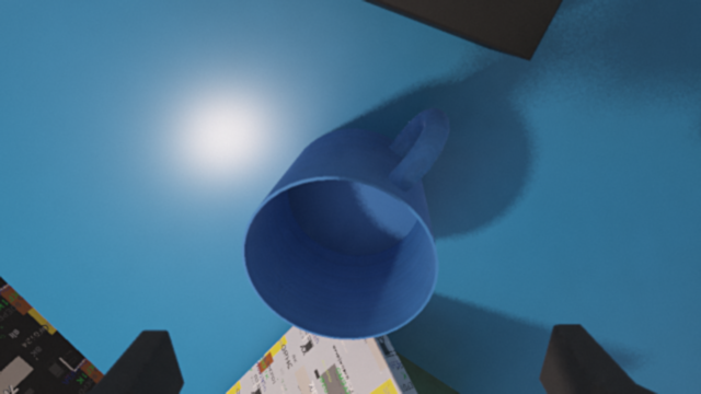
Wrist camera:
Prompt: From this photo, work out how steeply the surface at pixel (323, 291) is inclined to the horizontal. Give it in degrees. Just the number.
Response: 89

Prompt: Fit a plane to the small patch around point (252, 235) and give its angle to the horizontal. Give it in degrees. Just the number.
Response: 89

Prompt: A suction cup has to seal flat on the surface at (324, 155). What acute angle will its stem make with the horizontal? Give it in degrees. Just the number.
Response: 1

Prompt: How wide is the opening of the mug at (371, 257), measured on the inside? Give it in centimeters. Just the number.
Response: 8

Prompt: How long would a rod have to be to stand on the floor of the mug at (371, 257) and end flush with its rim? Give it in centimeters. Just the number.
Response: 6

